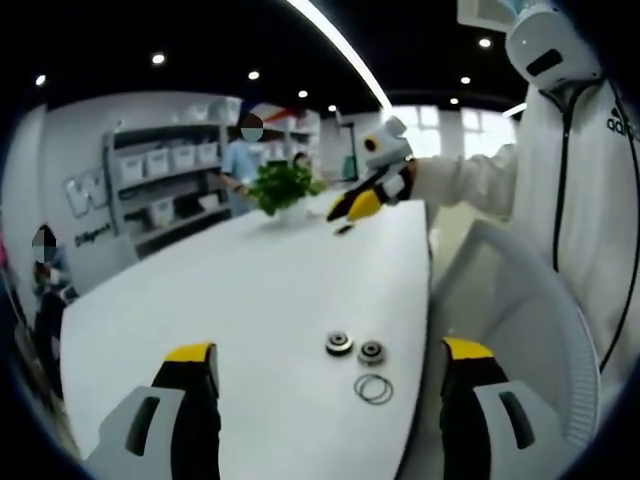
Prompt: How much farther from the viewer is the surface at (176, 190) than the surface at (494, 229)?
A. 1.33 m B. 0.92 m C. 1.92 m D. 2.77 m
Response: C

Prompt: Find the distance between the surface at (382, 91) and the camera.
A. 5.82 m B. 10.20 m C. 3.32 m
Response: C

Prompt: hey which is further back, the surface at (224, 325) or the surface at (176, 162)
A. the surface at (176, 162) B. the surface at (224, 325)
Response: A

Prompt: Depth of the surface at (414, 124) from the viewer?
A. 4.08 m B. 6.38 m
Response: A

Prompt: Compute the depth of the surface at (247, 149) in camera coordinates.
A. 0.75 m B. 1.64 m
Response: B

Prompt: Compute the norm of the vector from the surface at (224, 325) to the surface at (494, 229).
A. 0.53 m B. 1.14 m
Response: A

